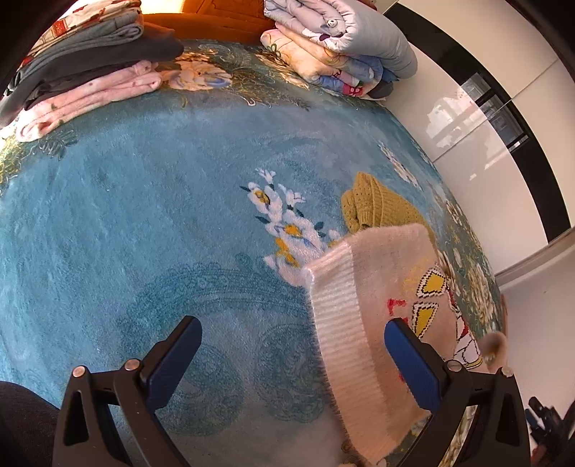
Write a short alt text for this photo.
A robot gripper reaches over a blue floral bedspread with a peach knitted garment on it and piles of folded fabric at the far side.
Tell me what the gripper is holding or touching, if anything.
The gripper isn't holding anything, though its right finger is over or against a peach-coloured knitted garment.
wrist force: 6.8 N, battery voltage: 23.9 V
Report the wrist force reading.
The wrist force reading is 6.8 N.
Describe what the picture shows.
A gripper with two dark-padded fingers is above a blue surface with a floral pattern, where a peach knitted garment with a colourful design lies near a mustard-coloured cloth, with stacks of folded clothes and bedding further back and glossy white panels on the right.
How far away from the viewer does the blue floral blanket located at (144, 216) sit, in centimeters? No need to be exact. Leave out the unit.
21
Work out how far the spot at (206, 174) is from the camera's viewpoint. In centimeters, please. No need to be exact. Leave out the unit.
27
